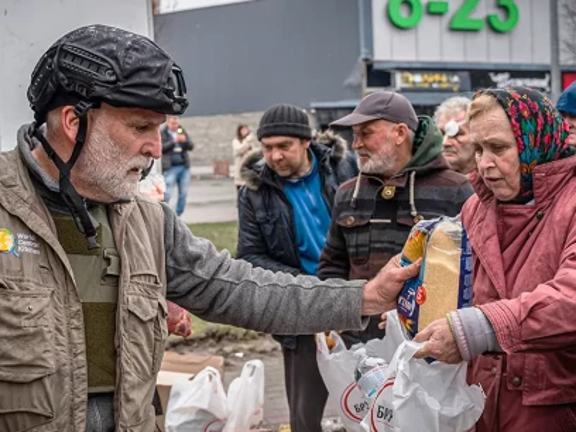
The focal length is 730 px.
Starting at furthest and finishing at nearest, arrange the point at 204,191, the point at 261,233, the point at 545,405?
the point at 204,191, the point at 261,233, the point at 545,405

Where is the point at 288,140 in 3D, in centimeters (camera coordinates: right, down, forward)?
(0, -46, 447)

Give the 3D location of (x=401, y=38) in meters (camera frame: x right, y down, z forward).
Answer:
(3.11, -4.86, 20.31)

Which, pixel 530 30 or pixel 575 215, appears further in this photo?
pixel 530 30

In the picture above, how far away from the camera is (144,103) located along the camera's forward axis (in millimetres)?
2090

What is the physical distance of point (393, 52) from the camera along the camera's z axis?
20261 millimetres

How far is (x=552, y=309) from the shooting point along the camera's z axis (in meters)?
2.22

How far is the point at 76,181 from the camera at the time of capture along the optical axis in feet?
7.04

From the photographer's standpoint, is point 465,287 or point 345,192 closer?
point 465,287

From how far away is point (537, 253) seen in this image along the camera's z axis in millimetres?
2463

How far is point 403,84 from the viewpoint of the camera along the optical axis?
2002cm

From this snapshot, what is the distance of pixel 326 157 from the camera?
464cm

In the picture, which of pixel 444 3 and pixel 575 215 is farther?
pixel 444 3

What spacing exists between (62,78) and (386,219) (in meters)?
2.15

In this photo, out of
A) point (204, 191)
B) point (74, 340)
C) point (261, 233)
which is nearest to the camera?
point (74, 340)

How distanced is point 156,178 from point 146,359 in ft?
8.58

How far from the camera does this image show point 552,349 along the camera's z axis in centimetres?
227

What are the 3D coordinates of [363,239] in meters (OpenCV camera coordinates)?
(0.39, 0.12, 3.84)

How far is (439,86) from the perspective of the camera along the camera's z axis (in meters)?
20.5

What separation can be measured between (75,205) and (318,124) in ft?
63.2

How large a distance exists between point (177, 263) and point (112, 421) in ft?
1.93

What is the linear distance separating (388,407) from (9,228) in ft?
4.48

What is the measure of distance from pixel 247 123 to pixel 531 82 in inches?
396
